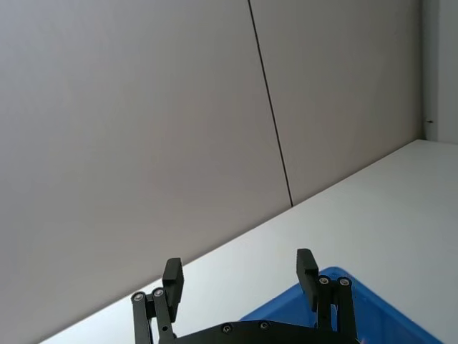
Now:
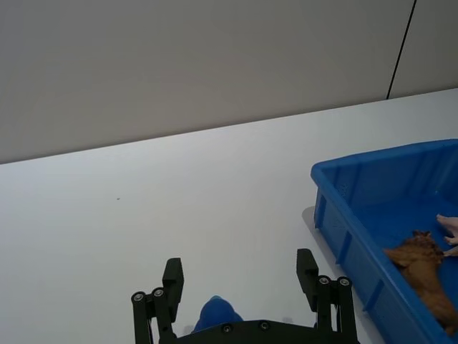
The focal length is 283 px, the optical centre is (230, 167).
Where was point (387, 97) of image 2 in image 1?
[292, 204]
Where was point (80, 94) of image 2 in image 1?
out of view
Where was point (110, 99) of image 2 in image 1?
[18, 307]
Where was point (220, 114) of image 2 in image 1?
[140, 276]
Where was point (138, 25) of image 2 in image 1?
[34, 233]
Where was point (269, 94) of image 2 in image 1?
[182, 242]
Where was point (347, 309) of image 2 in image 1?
on the gripper
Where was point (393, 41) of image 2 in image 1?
[275, 164]
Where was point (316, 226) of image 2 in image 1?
out of view
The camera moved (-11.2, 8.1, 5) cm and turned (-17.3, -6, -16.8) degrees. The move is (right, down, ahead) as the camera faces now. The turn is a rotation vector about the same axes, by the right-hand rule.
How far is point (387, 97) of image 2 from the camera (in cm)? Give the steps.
In image 1: (292, 204)
Lens distortion: small
With the camera's turn undone = (292, 204) rotated by (17.3, 6, 16.8) degrees = (322, 140)
Disparity in x = 322 - 387 = -65 px
Pixels from centre = 322 - 230 = 92 px
Depth = (focal length · move right - pixels from centre · move ahead) / disparity = (283 · (-11.2) - 92 · 5) / (-65) = (-3169.6 - 460) / (-65) = -3629.6 / (-65) = 55.8 cm
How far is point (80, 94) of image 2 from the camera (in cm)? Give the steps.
In image 1: out of view, so can't triangulate
Depth by eye ≈ 40.2 cm
